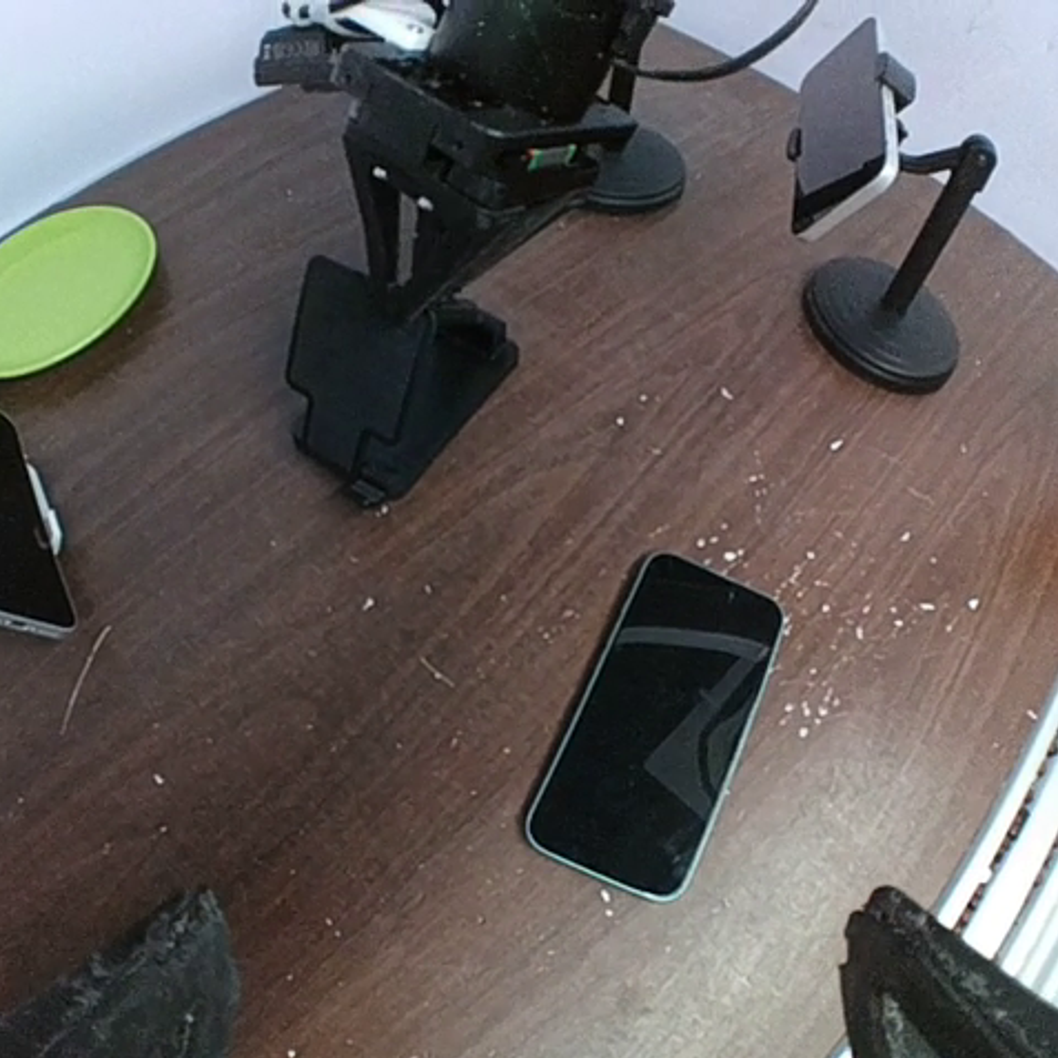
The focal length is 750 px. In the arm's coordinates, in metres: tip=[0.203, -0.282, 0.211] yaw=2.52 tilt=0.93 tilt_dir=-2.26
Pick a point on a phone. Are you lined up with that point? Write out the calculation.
Phone: pixel (628, 799)
Spot straight below the gripper: (490, 933)
Gap right in the picture ≈ 0.054 m
Gap up in the picture ≈ 0.055 m
Picture right, in the arm's axes = (cos(yaw), sin(yaw)) = (cos(2.52), sin(2.52)) = (-0.813, 0.582)
Picture up, in the arm's axes = (-sin(yaw), cos(yaw)) = (-0.582, -0.813)
Move = gap right * picture right + gap up * picture up = 0.054 * (-0.813, 0.582) + 0.055 * (-0.582, -0.813) = (-0.076, -0.013) m
New position = tip + move = (0.203, -0.282) + (-0.076, -0.013) = (0.127, -0.295) m
Length of the move = sqrt((-0.076)^2 + (-0.013)^2) = 0.077 m
Lined up (within 0.02 m)? 0.077 >= 0.02, so no
